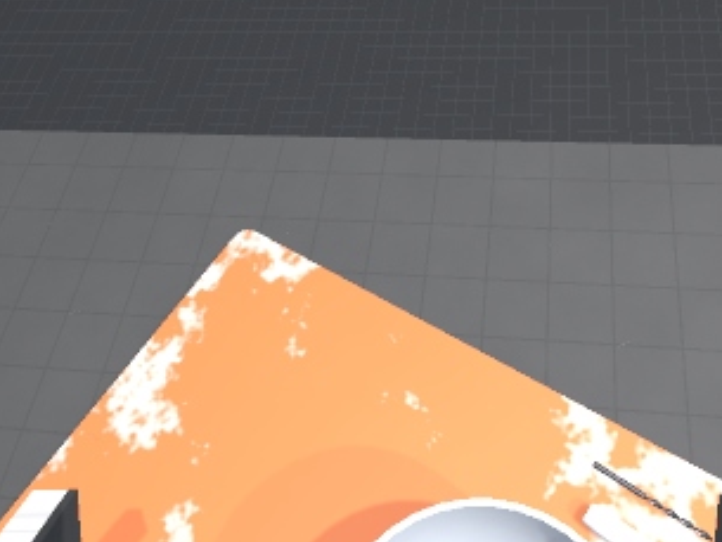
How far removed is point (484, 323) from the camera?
1.462ft

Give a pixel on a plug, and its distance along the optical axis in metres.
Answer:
(628, 540), 0.374 metres

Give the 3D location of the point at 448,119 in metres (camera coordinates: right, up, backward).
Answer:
(0.165, 0.283, -1.514)

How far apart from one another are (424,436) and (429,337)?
53 mm

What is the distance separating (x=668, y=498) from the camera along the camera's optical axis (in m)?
0.387

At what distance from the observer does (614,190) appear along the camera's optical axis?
1.541 feet

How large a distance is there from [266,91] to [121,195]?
3.735ft

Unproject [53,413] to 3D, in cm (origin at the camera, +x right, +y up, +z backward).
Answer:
(-16.4, -7.4, -46.6)

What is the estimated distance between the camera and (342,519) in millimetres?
409

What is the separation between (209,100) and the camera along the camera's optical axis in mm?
1638

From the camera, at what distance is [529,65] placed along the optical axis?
1544 mm

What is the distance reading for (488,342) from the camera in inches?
17.33

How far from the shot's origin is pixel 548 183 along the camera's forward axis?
1.574 ft
